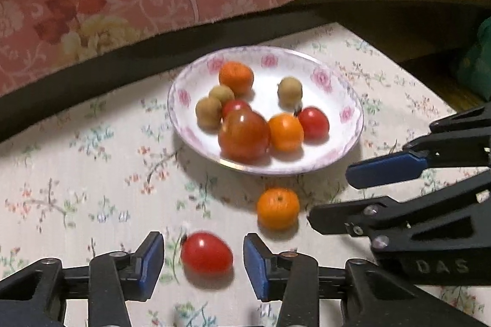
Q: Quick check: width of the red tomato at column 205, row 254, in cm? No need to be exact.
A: About 3 centimeters, judging by the image.
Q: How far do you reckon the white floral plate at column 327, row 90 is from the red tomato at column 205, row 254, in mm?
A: Straight line: 219 millimeters.
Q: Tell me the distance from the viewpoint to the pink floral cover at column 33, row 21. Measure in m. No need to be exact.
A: Looks like 0.26 meters.
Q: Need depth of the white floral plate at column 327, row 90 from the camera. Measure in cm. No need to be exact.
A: Around 31 centimeters.
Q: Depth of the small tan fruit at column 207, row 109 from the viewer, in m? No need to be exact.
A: 0.28 meters.
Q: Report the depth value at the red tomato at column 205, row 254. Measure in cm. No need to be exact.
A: Roughly 20 centimeters from the viewpoint.
